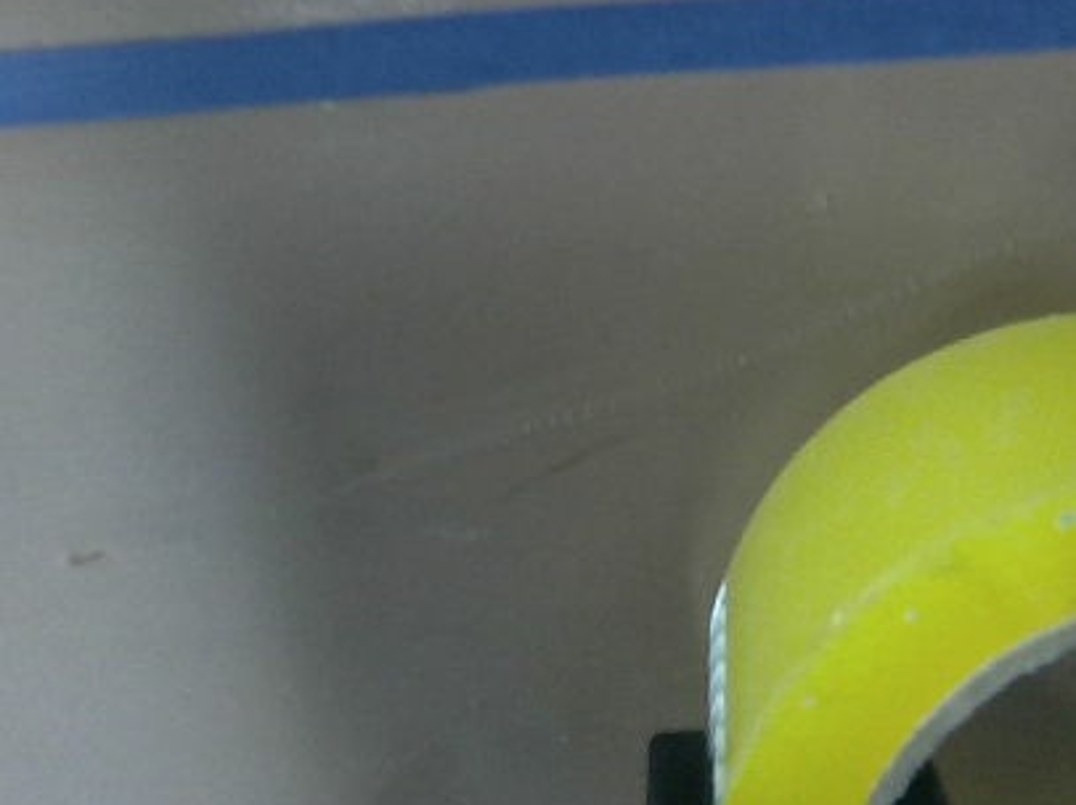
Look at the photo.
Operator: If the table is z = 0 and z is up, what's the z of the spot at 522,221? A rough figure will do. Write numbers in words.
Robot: zero centimetres
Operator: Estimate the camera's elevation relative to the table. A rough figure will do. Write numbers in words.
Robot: eighteen centimetres
